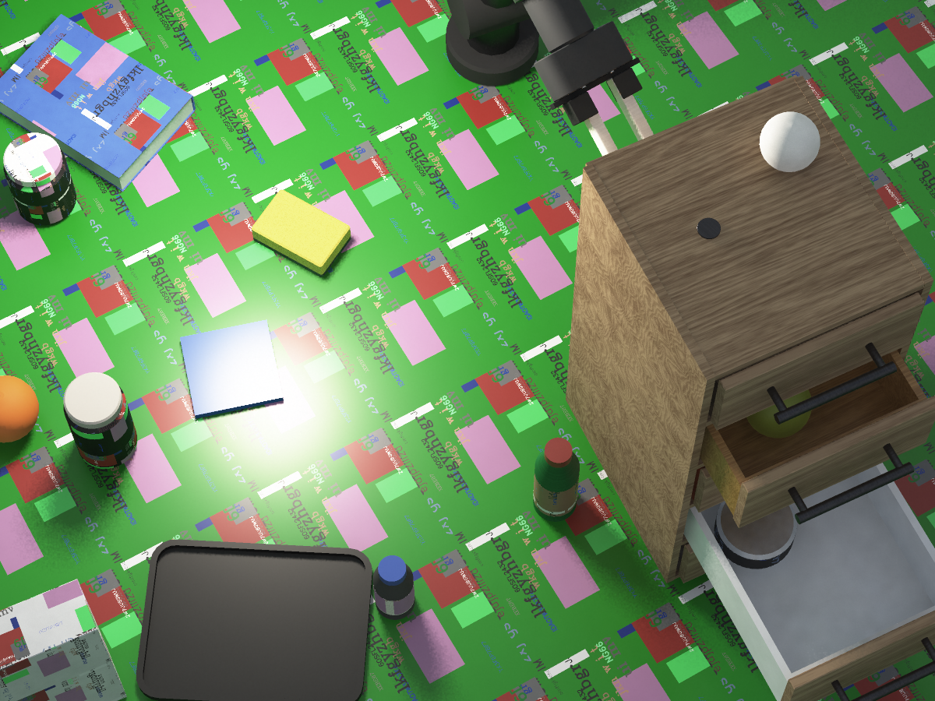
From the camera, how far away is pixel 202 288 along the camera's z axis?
9.070ft

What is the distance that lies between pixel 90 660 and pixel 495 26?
90.4cm

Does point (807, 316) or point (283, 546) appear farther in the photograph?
point (283, 546)

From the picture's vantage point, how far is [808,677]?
7.669 feet

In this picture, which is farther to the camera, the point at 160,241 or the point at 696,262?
the point at 160,241

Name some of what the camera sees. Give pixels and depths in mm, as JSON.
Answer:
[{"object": "tray", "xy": [254, 622], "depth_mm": 2576}, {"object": "ball", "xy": [789, 142], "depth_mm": 2182}]

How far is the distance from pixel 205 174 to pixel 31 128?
22.2 cm

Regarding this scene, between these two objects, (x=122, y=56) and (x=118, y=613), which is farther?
(x=122, y=56)

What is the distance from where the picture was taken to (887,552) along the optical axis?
2.490 metres

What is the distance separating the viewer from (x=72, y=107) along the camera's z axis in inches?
111.73

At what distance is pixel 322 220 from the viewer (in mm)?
2772

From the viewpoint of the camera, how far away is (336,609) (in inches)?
101.68

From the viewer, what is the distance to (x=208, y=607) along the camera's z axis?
2.584 meters

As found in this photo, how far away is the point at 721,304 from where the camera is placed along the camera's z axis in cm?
216.6

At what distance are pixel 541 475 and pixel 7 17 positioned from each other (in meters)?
0.944

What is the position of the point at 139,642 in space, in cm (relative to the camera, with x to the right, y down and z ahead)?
(-36.0, 32.0, 257.0)

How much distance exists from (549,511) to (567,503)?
25mm

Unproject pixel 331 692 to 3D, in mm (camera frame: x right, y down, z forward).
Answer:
(-147, 371, 2540)
